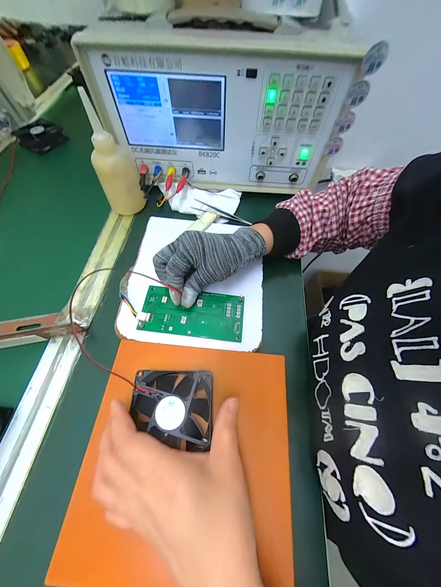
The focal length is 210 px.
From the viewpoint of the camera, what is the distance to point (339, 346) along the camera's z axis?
0.695 ft

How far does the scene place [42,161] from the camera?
46.7 cm

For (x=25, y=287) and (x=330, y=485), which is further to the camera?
(x=25, y=287)

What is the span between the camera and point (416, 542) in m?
0.131

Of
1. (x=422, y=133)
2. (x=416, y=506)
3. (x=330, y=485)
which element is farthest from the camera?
(x=422, y=133)

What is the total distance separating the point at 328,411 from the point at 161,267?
0.771 feet

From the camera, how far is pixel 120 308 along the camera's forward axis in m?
0.288

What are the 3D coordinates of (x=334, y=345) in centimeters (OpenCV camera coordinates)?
(11.6, 5.3, 21.7)

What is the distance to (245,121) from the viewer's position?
1.123 feet

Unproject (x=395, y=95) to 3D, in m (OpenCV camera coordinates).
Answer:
(0.306, -0.345, 0.373)

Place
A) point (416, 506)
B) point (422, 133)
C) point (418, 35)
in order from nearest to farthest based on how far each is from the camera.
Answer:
1. point (416, 506)
2. point (418, 35)
3. point (422, 133)

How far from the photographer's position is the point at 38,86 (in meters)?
0.721

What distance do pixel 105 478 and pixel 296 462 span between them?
0.593ft

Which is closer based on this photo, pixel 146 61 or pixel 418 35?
pixel 146 61

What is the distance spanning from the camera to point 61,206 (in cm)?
43.9

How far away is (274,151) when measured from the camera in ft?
1.128

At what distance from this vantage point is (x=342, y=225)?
12.64 inches

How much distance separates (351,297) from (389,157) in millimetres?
496

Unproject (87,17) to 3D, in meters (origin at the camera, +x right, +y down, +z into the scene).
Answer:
(-0.236, -0.490, 0.381)

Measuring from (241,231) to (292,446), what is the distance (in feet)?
0.848

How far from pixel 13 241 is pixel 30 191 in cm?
11.3

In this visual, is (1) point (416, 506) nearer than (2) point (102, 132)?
Yes

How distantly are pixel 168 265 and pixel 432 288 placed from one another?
0.811ft
